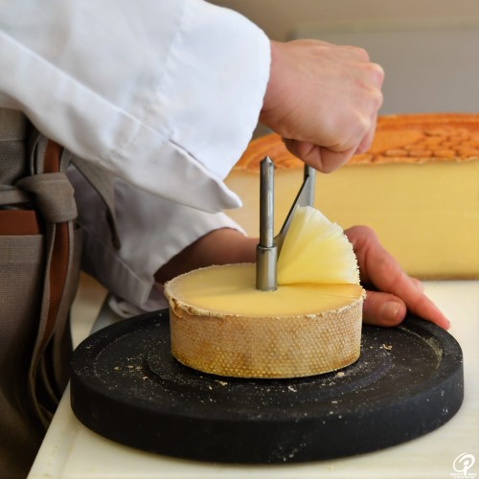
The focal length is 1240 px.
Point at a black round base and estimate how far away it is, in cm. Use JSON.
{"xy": [263, 407], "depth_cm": 66.8}
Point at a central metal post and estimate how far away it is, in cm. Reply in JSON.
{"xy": [266, 230], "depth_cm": 74.9}
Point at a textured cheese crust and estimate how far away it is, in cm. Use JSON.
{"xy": [257, 334], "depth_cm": 69.7}
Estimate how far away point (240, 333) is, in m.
0.699
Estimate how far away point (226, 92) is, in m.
0.715
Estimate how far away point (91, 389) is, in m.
0.692
